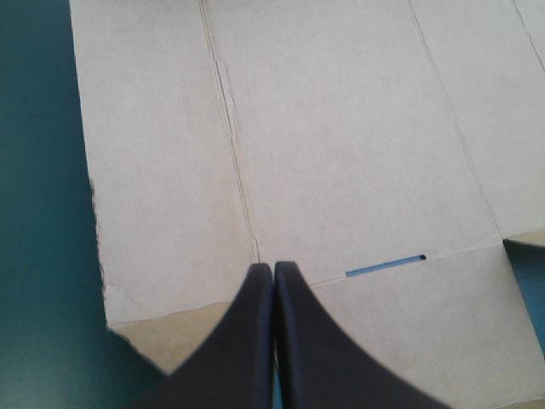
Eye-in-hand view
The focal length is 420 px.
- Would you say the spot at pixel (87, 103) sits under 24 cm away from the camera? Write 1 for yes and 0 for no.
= 0
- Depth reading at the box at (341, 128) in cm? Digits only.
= 33.0
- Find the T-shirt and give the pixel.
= not in this picture
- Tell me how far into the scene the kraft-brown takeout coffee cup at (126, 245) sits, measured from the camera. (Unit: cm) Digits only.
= no kraft-brown takeout coffee cup in this image
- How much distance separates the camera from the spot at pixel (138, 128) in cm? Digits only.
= 31.5
